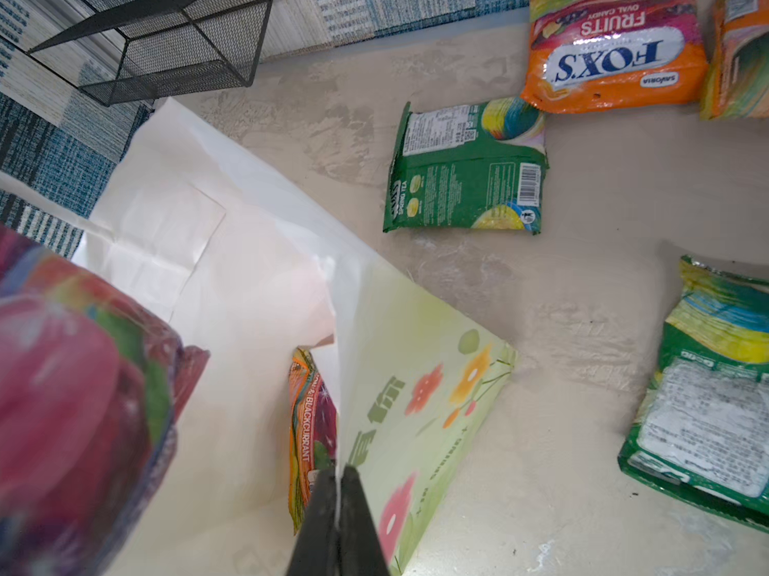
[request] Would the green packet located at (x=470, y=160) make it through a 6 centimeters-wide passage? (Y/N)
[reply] N
